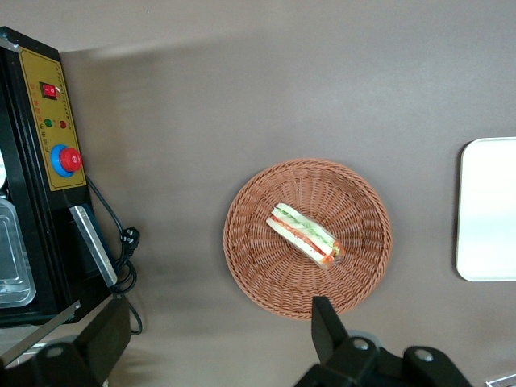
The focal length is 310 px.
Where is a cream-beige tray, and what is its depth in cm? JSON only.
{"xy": [487, 212], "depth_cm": 56.9}
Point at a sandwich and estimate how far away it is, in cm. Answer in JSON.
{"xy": [303, 236], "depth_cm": 50.0}
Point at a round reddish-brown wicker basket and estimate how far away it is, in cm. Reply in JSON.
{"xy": [251, 266], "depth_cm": 59.7}
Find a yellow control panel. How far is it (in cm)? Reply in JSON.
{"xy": [50, 106], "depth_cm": 53.4}
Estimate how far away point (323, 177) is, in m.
0.56
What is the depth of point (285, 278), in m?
0.60
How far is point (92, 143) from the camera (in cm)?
61.0
